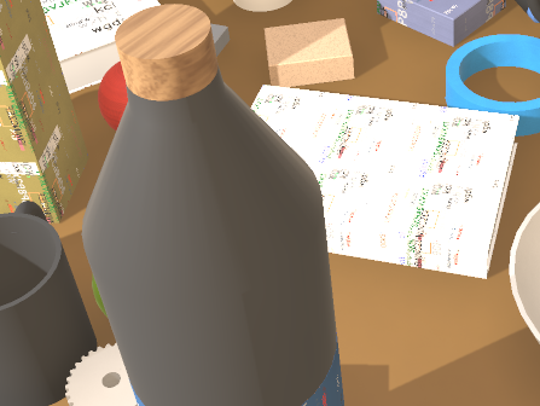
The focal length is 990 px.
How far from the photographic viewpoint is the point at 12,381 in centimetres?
57.2

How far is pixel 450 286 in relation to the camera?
2.044 ft

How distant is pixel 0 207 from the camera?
702 millimetres

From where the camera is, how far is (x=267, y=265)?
33.2 centimetres

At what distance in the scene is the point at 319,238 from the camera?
35.3cm

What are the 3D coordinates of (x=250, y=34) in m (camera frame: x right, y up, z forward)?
(-0.017, 0.145, 0.848)

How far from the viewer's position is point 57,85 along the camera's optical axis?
2.260ft

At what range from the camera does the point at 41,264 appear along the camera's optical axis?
609mm

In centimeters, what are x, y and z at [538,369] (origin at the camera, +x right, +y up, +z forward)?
(15.5, -9.6, 57.2)

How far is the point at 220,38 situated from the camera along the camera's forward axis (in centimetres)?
82.5

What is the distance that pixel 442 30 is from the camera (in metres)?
0.80
